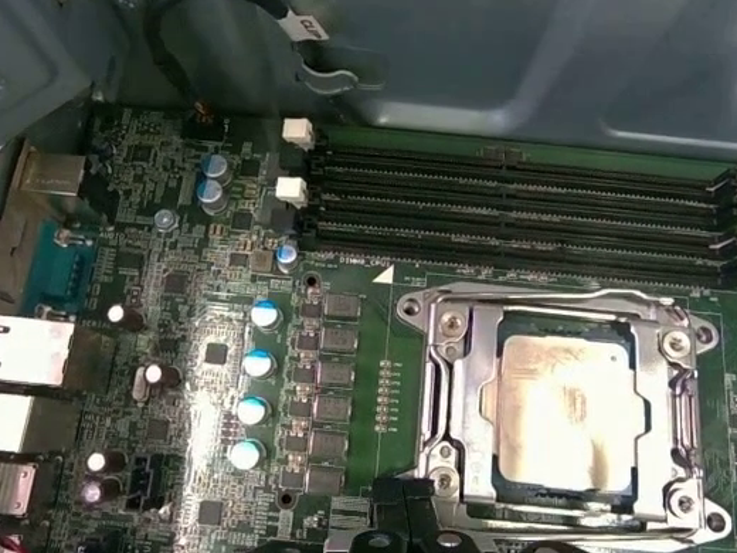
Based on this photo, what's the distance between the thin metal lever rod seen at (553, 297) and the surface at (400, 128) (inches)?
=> 3.1 in
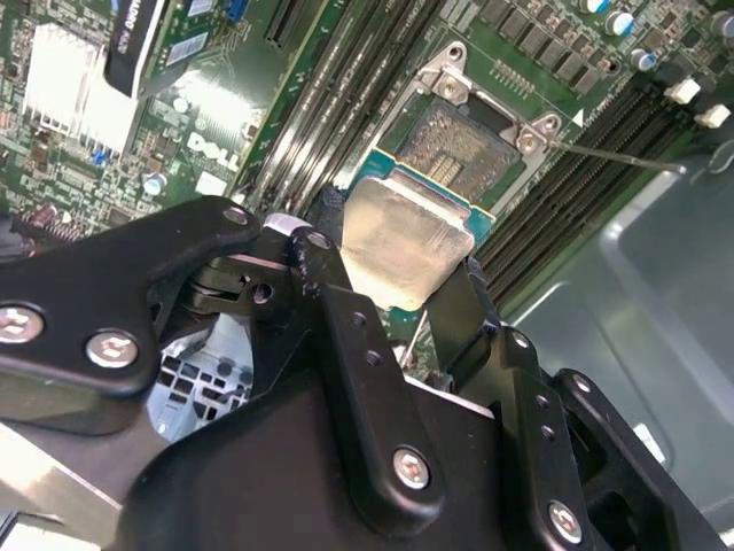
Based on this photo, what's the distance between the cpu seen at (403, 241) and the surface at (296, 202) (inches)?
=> 4.0 in
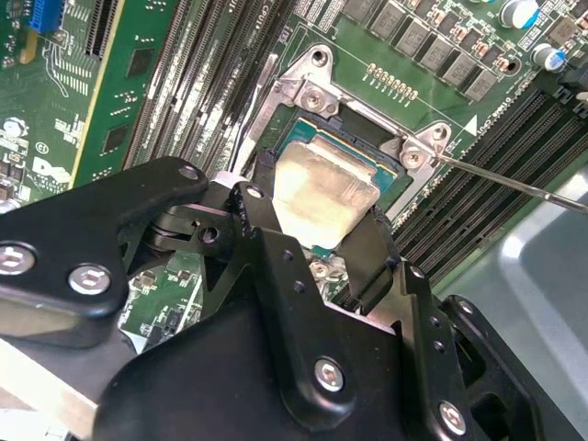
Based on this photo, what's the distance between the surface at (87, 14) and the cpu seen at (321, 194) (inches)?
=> 4.1 in
